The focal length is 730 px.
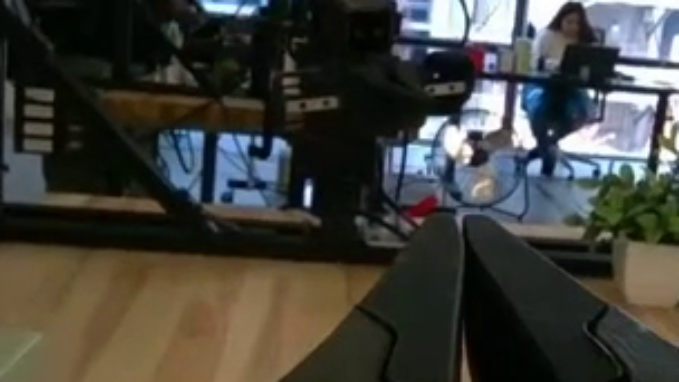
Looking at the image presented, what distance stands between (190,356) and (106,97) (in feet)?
4.467

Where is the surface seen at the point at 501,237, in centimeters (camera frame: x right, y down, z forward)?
(2.2, 0.6, 9.7)

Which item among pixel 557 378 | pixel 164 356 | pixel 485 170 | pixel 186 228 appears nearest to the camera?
pixel 557 378

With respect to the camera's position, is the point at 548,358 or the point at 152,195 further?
the point at 152,195

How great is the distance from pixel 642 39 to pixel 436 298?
513.9 centimetres

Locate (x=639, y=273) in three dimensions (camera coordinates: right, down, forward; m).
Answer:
(0.297, 0.082, 0.703)

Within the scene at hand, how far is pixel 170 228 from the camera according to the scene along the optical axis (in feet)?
2.603

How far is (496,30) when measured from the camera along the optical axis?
4.735 meters

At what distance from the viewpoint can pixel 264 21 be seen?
179.2 cm

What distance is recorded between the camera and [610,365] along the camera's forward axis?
0.064 m

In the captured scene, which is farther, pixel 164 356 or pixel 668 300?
pixel 668 300

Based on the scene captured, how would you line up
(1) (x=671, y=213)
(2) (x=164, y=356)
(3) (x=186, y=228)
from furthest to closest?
(3) (x=186, y=228) → (1) (x=671, y=213) → (2) (x=164, y=356)

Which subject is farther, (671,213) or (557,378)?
(671,213)

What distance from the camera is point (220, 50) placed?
5.672ft

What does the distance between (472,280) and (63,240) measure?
2.486 ft

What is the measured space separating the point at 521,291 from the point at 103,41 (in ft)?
7.006

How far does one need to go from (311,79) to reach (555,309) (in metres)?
0.552

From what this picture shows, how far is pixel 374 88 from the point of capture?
0.588 m

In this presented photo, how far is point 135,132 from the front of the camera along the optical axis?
71.38 inches

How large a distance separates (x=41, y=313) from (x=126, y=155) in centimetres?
19.0

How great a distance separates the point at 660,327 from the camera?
667 mm

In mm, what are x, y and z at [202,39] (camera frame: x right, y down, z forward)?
(-322, -361, 1742)

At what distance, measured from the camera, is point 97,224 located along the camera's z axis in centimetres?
80.6
